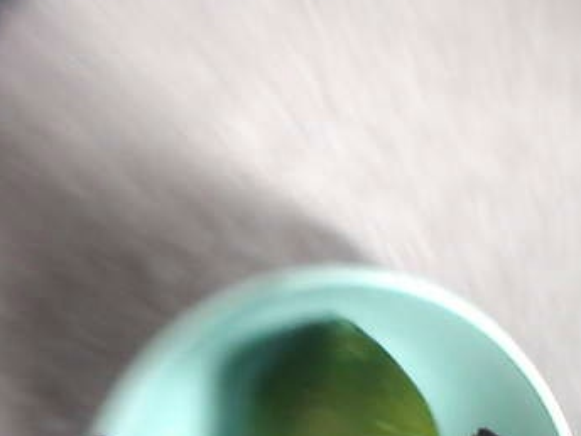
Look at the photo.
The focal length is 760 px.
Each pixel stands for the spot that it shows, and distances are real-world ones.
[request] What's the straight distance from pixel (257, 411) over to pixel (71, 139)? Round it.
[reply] They're about 9 centimeters apart.
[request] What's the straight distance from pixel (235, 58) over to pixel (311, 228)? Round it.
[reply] They're about 6 centimeters apart.
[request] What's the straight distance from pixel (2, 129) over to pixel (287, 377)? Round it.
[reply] They're about 11 centimeters apart.
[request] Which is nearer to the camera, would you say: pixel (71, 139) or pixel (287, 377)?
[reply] That's pixel (287, 377).
